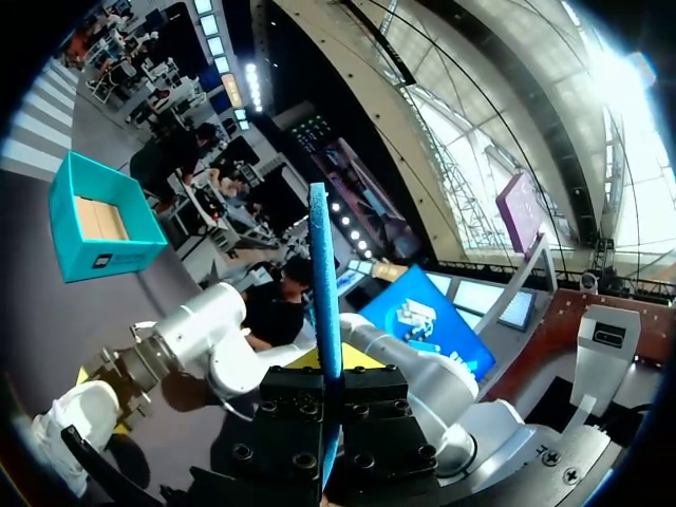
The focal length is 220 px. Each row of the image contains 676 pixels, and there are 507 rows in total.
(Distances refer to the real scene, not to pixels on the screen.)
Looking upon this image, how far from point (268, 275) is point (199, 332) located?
6.510 ft

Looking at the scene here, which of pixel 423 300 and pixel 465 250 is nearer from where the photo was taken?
pixel 423 300

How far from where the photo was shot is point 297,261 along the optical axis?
1.434 metres

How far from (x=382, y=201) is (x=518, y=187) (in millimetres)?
4517

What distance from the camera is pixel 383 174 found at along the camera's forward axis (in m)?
5.710

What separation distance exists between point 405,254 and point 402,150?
2897 millimetres

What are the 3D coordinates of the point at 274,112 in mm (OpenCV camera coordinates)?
(-1646, -3894, 4865)

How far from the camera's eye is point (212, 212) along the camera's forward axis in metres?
1.846

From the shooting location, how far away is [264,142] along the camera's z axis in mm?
5069

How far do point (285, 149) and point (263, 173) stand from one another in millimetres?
879

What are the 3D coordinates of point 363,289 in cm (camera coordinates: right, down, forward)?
(72.9, 81.4, 577.3)

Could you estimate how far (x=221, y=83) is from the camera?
3796 mm

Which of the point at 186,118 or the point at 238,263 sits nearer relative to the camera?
the point at 238,263

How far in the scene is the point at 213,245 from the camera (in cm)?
227.6

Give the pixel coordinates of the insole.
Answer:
[322, 275]

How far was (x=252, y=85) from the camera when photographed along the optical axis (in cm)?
424.6

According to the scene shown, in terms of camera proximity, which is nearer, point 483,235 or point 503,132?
point 503,132

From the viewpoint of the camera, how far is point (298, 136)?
5191mm
